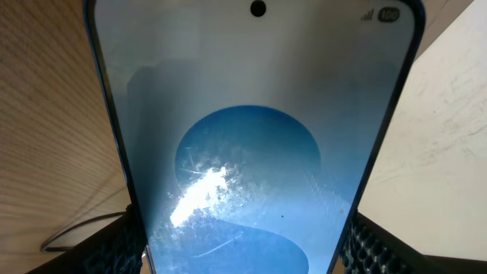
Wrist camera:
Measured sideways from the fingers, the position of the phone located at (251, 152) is 3 millimeters right.
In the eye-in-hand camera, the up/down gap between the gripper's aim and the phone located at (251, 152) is 35 millimeters up.
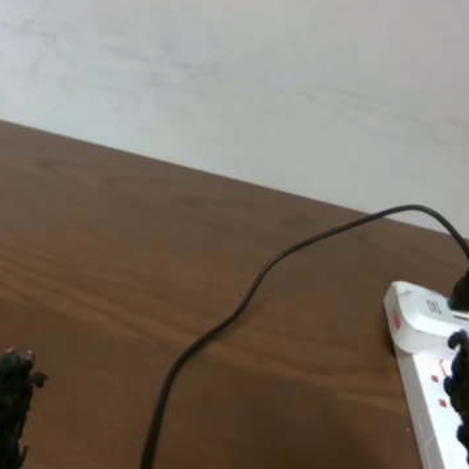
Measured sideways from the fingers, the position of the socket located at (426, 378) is 144 millimeters right.
